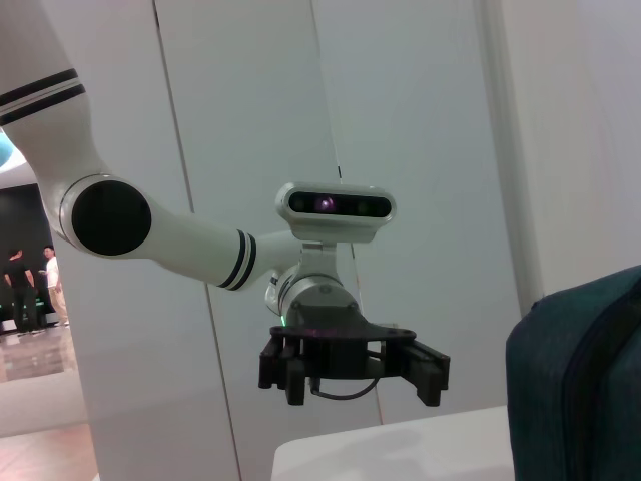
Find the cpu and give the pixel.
not visible

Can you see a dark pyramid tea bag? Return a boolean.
false

